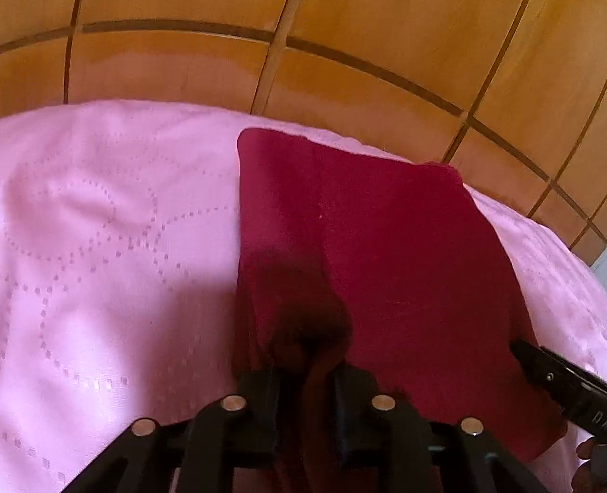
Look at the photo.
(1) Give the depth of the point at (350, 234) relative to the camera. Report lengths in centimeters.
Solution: 16.8 centimeters
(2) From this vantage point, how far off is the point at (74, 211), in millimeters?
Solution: 162 millimeters
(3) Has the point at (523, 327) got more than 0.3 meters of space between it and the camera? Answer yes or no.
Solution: No
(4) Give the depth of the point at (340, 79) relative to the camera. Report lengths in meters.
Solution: 0.446 meters
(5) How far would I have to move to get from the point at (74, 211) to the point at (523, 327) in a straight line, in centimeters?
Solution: 32.5 centimeters
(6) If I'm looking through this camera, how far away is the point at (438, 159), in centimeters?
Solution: 56.2 centimeters
